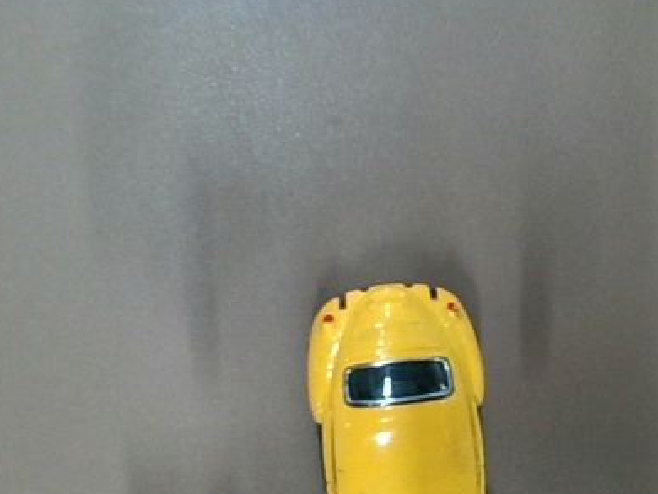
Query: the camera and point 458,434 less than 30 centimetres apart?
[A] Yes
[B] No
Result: [A] Yes
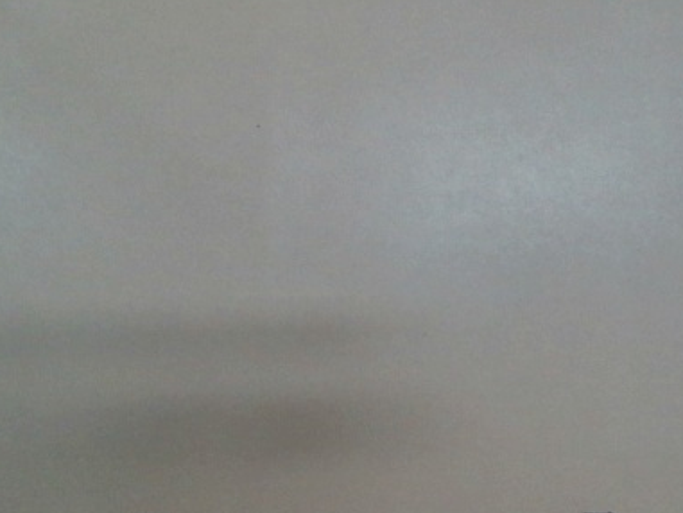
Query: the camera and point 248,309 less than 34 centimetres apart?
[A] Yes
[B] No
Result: [B] No
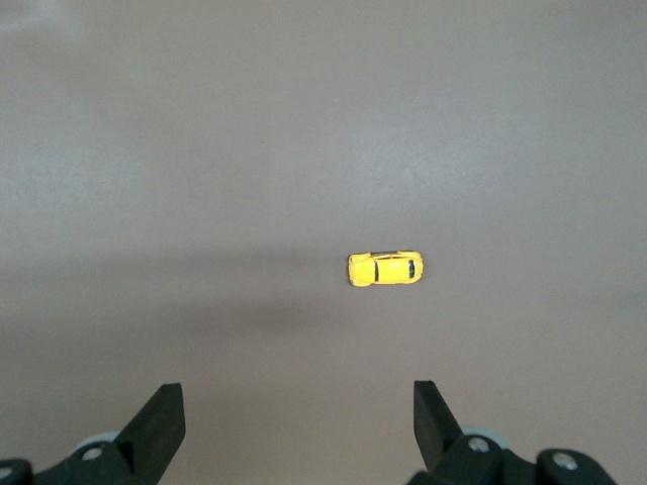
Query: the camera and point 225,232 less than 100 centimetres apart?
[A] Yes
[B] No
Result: [A] Yes
